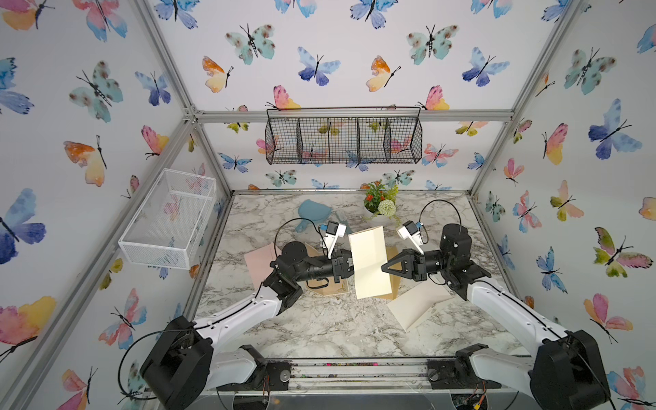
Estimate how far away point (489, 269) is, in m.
0.982
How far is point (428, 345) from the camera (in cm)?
81.3
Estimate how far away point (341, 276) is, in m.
0.649
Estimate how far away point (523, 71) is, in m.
0.859
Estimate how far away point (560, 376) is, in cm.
40.1
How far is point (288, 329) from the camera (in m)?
0.846
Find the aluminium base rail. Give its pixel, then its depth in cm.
(317, 376), 76.7 cm
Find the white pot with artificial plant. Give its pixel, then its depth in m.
(380, 203), 0.980 m
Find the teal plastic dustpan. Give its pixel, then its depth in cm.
(310, 210), 116.6 cm
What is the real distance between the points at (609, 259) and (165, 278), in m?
1.253
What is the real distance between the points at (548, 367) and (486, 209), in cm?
88.8
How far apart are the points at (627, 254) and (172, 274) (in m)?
1.247
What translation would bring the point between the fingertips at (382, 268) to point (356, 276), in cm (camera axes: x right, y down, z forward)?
-7.0, 1.7, -1.9
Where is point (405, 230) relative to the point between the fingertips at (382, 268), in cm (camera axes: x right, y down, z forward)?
5.5, -10.0, -2.0
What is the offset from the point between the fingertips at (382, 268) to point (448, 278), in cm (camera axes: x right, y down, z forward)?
15.0, 1.4, -5.7
